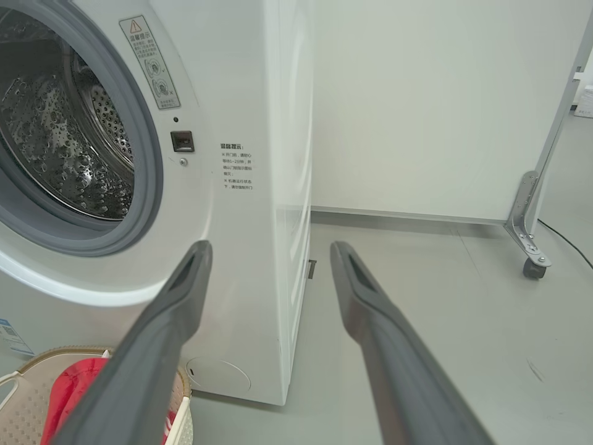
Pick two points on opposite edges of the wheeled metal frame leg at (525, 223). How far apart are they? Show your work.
Physical size ≈ 25.7 cm
Opposite edges: (520, 184), (532, 278)
Size in pixels = √((532 − 520)² + (278 − 184)²) = 95 px
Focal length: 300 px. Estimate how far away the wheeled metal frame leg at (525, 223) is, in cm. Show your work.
Depth = focal length × physical size / size in pixels = 300 × 25.7 / 95 = 81.2 cm
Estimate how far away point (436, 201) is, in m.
0.89
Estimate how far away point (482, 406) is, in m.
0.51
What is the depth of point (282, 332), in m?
0.43
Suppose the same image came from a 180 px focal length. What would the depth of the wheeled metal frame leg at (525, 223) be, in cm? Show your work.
Depth = focal length × physical size / size in pixels = 180 × 25.7 / 95 = 48.7 cm
